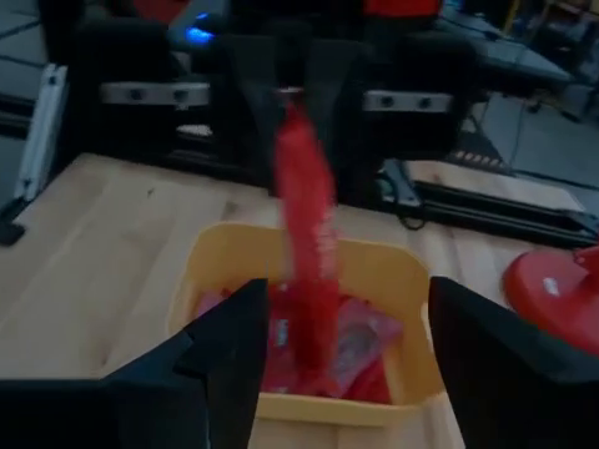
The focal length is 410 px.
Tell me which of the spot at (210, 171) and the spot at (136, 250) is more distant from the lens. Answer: The spot at (210, 171)
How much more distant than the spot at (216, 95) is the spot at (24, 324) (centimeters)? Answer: Roughly 14.2cm
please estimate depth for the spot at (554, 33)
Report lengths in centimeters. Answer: Roughly 391.7cm
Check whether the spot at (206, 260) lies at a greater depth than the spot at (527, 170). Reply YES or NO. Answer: NO
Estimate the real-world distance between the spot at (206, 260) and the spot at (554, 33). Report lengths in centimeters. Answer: Roughly 480.0cm
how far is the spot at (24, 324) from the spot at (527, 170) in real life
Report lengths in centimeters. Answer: Roughly 306.3cm
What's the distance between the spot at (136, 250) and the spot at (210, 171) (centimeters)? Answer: Roughly 16.1cm
